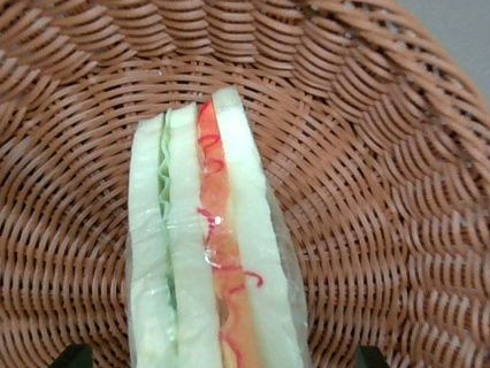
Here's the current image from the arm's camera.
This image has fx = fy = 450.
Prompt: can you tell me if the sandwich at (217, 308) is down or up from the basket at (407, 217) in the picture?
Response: down

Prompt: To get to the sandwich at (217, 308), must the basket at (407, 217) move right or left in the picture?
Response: left

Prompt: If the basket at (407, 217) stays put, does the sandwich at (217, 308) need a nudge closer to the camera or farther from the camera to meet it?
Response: farther

